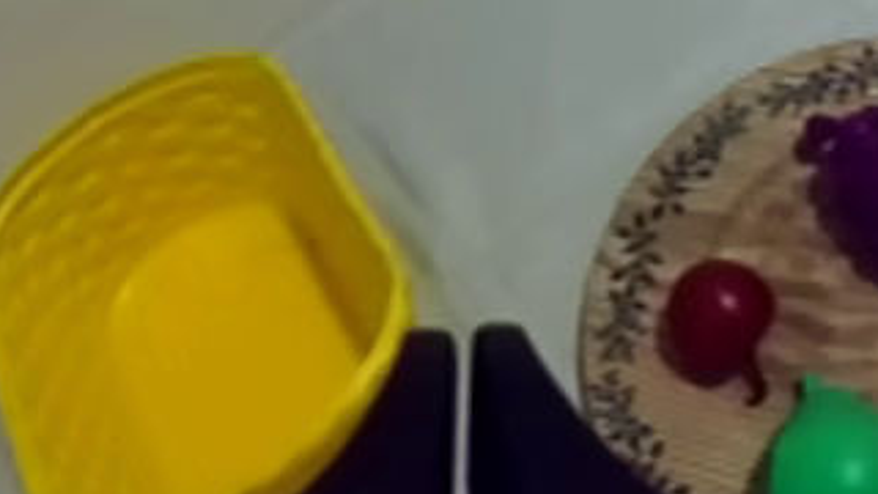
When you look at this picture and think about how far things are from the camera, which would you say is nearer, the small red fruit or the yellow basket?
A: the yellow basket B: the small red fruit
B
